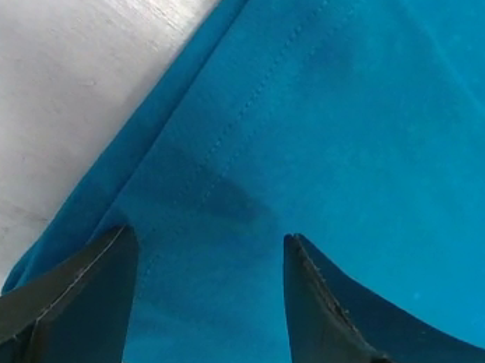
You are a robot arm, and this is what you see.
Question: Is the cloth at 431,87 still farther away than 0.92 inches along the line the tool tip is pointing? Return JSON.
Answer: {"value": true}

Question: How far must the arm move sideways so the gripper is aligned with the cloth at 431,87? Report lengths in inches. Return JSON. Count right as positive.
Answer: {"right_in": 2.6}

